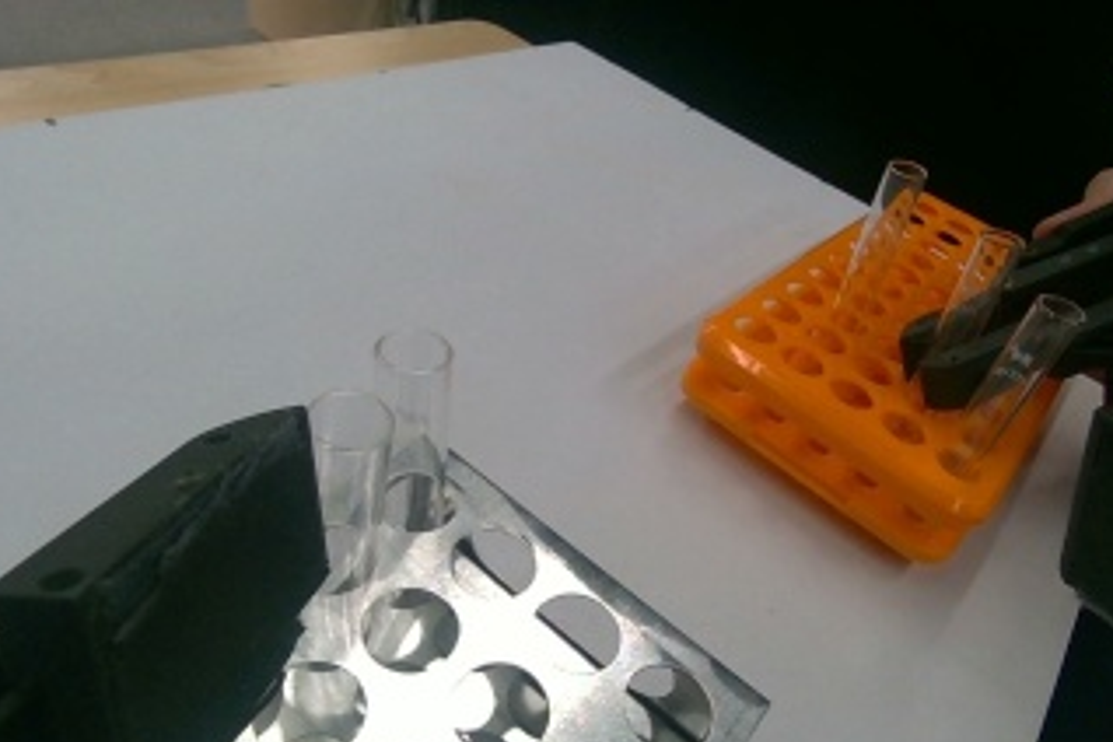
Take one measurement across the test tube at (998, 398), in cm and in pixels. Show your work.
True span ≈ 6.9 cm
Edge pixels: (950, 470), (1065, 303)
Apparent span = √((1065 - 950)² + (470 - 303)²) = 203 px
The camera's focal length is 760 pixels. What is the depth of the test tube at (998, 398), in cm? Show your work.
Depth = focal length × true span / apparent span = 760 × 6.9 / 203 = 25.8 cm
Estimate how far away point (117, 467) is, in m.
0.240
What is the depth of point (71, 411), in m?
0.251
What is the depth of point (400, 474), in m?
0.164
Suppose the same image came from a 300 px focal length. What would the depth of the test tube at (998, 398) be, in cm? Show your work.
Depth = focal length × true span / apparent span = 300 × 6.9 / 203 = 10.2 cm
